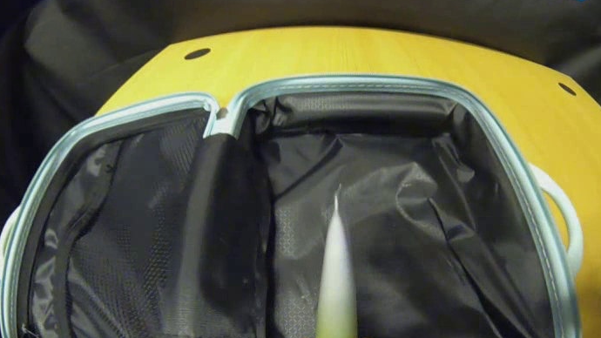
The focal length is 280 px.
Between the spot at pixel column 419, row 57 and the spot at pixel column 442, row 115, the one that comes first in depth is the spot at pixel column 442, row 115.
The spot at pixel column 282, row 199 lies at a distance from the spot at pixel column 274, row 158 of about 0.05 meters.
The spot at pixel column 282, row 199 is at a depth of 0.22 meters.
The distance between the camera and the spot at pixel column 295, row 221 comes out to 0.21 meters.
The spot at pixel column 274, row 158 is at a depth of 0.25 meters.
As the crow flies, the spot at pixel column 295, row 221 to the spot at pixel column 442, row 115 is 0.17 meters.
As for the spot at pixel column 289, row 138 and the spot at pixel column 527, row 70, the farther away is the spot at pixel column 527, row 70.
